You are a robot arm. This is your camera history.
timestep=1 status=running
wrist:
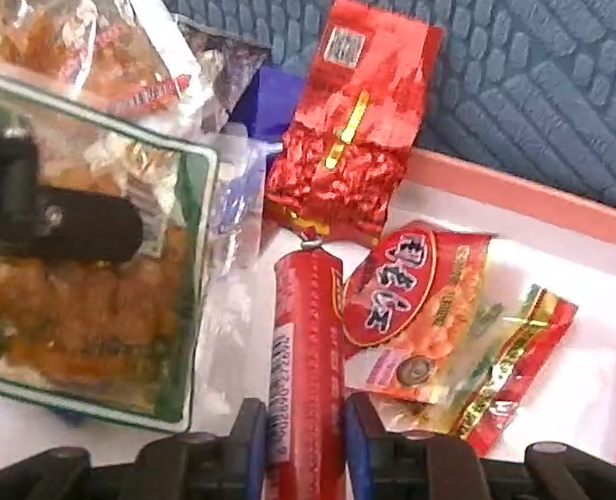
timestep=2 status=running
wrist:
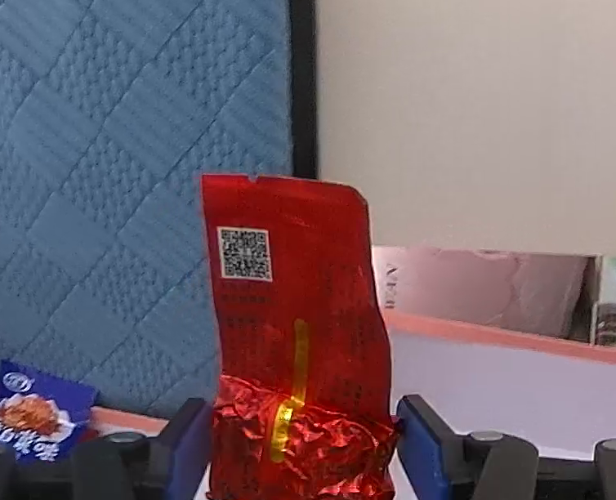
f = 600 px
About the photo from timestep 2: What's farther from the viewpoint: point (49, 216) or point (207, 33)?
Point (49, 216)

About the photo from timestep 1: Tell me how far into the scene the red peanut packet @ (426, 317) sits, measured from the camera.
20.2 cm

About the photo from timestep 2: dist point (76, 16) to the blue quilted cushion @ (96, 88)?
5.2 cm

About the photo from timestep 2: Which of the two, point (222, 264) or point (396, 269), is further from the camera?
Point (396, 269)

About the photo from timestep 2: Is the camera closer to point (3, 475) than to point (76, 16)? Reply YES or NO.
YES

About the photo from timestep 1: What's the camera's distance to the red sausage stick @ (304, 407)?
13.1 cm

